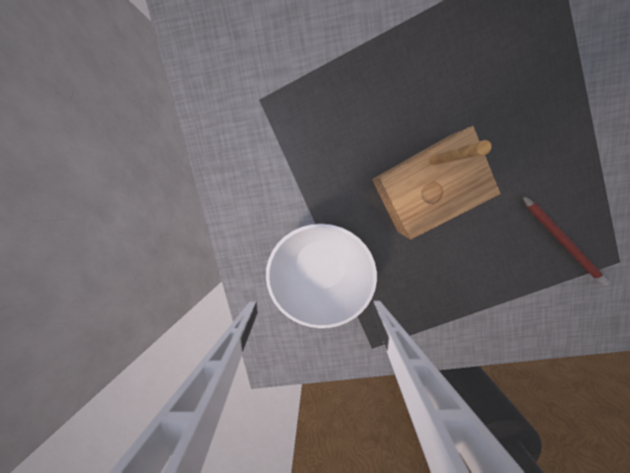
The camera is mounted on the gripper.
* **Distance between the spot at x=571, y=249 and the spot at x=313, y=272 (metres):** 0.274 m
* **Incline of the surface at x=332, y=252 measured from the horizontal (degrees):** 2°
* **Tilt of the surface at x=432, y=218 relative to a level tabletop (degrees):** 0°
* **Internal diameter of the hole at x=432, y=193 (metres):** 0.020 m
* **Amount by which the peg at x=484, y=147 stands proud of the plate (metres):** 0.064 m
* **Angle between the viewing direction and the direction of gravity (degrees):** 13°
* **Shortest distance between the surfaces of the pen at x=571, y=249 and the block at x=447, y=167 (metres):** 0.045 m
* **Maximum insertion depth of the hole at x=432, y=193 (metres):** 0.004 m
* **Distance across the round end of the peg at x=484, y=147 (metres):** 0.008 m
